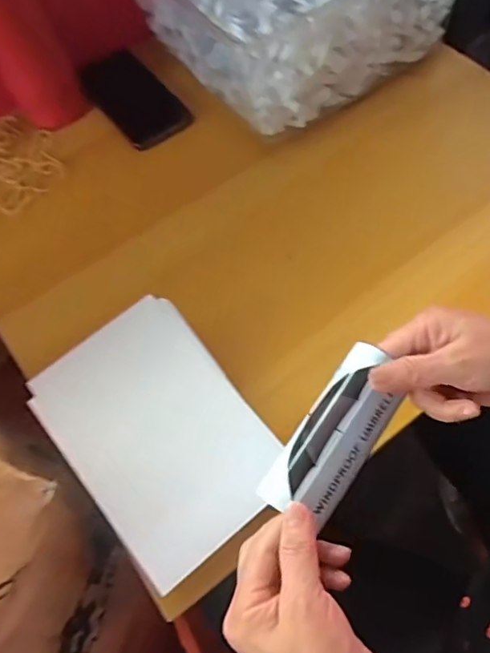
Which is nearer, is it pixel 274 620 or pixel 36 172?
pixel 274 620

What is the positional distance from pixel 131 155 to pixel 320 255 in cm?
24.3

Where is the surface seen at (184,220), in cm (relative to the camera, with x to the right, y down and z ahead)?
(-5.9, -11.0, 57.9)

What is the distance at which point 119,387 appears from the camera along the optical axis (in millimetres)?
444

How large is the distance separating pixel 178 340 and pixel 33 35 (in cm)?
36.6

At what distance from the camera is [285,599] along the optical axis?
28.1 centimetres

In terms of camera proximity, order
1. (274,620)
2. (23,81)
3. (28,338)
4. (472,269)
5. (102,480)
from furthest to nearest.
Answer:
1. (23,81)
2. (28,338)
3. (472,269)
4. (102,480)
5. (274,620)

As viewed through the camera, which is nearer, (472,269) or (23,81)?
(472,269)

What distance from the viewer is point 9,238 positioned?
61.0 centimetres

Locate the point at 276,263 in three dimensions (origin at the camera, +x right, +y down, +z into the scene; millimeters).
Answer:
(34, -62, 537)

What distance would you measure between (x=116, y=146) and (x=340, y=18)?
274 millimetres

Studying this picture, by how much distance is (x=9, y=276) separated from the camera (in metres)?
0.593

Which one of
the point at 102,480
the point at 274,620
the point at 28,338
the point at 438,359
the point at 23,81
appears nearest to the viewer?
the point at 274,620

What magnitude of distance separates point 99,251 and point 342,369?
13.60 inches

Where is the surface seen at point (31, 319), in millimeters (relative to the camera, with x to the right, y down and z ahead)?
(-208, -6, 570)

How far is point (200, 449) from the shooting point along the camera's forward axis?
0.415 m

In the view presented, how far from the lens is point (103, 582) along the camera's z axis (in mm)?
550

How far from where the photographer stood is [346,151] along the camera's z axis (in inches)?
23.20

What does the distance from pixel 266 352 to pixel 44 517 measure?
0.227 meters

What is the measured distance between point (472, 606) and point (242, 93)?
1.703ft

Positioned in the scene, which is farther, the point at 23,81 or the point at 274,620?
the point at 23,81

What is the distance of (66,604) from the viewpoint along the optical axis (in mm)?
461

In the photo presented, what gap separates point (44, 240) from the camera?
60.9 cm
